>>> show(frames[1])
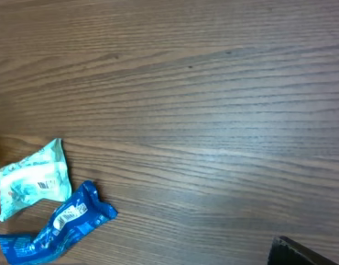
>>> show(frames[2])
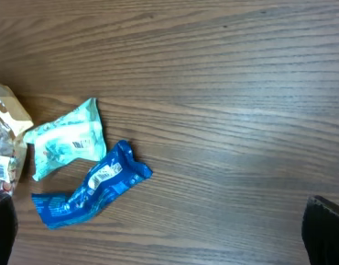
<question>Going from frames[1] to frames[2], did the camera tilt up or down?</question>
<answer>down</answer>
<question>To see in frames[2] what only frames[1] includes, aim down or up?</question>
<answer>up</answer>
